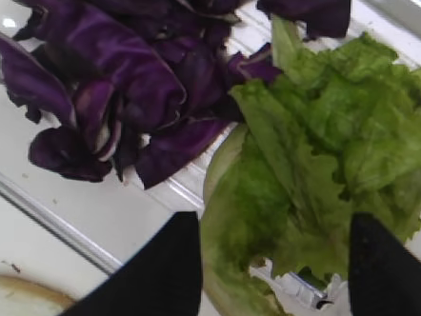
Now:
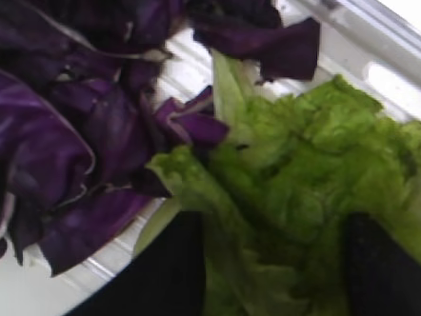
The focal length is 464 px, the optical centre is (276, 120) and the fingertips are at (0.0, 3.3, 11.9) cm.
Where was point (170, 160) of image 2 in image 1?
[247, 87]
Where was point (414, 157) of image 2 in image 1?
out of view
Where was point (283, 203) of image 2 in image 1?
[323, 121]
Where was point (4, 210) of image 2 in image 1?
[114, 135]
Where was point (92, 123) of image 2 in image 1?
[183, 69]
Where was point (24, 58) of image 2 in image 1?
[133, 21]
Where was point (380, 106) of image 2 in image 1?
[396, 55]
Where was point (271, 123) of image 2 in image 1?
[315, 67]
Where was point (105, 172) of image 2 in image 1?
[192, 105]
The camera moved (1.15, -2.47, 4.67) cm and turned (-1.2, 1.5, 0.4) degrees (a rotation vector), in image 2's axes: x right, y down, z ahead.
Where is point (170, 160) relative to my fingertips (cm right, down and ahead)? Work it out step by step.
Match in image 1: (247, 87)
Lens distortion: small
Corrected for the turn = (247, 87) rotated by (1.2, -1.5, -0.4) degrees = (234, 77)
Parallax in y = 77 - 160 = -83 px
Pixels from centre = 77 - 120 = -43 px
Depth = (focal length × move down - pixels from centre × move ahead) / parallax = (464 × (-2.47) - (-43) × 4.67) / (-83) = (-1146.08 - (-200.81)) / (-83) = -945.27 / (-83) = 11.4 cm
Right of the camera = (x - centre x) × depth / focal length = (170 - 276) × 11.4 / 464 = -2.6 cm
Down from the camera = (y - centre y) × depth / focal length = (160 - 120) × 11.4 / 464 = 1.0 cm
From the fingertips = (right, down, depth) - fingertips = (-2.6, 1.0, 11.4) - (0.0, 3.3, 11.9) = (-2.6, -2.3, -0.5) cm
Between the fingers? no
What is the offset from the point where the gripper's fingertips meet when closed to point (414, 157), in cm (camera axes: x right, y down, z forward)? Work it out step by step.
Match in image 1: out of view, so can't triangulate
Depth ≈ 13.1 cm
Right of the camera = (x - centre x) × depth / focal length = (414 - 276) × 13.1 / 464 = 3.9 cm
Down from the camera = (y - centre y) × depth / focal length = (157 - 120) × 13.1 / 464 = 1.0 cm
From the fingertips = (right, down, depth) - fingertips = (3.9, 1.0, 13.1) - (0.0, 3.3, 11.9) = (3.9, -2.3, 1.2) cm
Between the fingers? no
